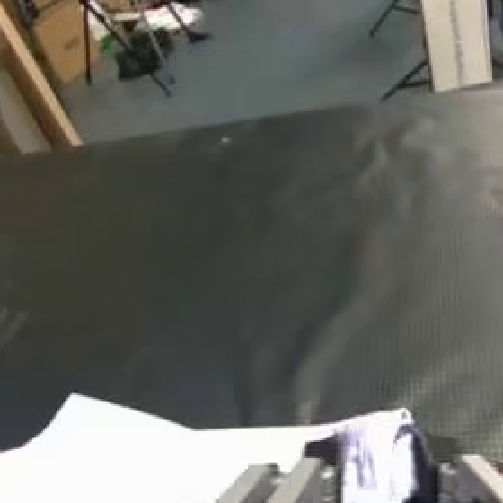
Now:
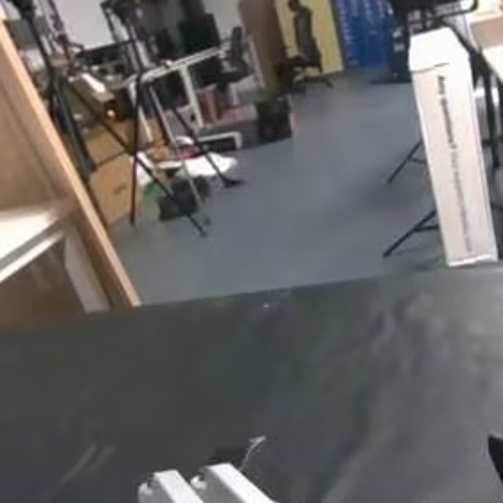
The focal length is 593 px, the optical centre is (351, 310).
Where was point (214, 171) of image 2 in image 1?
[178, 24]
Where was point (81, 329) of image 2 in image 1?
[3, 176]
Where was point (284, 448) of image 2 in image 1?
[244, 310]
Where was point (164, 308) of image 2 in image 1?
[101, 147]
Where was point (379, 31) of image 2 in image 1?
out of view
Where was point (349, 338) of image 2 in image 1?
[330, 174]
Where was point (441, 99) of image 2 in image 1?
out of view
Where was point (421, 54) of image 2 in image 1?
out of view
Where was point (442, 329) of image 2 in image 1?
[449, 160]
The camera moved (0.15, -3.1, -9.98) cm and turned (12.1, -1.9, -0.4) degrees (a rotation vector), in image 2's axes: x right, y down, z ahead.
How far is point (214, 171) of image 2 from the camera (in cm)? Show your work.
In image 1: (178, 24)
Lens distortion: small
With the camera's turn undone = (178, 24) rotated by (-12.1, 1.9, 0.4) degrees = (212, 167)
Shift in y = 167 − 171 = -4 px, too small to triangulate
Depth ≈ 439.5 cm
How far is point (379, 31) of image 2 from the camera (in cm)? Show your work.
In image 1: out of view, so can't triangulate
Depth ≈ 654.1 cm
